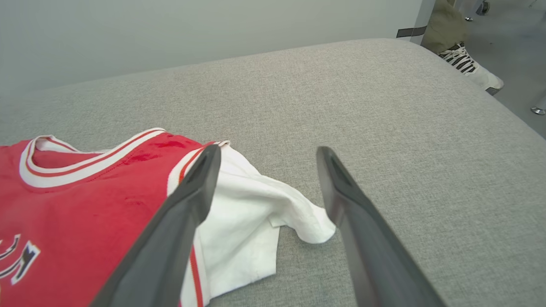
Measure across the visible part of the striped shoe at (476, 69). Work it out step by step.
Actual size ≈ 18.4 cm
Edge pixels: (449, 48), (501, 88)
Size in the image = √((501 − 449)² + (88 − 48)²) = 66 px
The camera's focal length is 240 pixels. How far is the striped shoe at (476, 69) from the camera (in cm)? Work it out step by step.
Distance from the camera = focal length × actual size / size in the image = 240 × 18.4 / 66 = 66.9 cm
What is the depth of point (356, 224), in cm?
7.1
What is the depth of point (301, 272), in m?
0.163
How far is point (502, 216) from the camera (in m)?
0.176
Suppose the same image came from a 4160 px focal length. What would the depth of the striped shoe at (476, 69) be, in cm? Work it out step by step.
Distance from the camera = focal length × actual size / size in the image = 4160 × 18.4 / 66 = 1159.8 cm
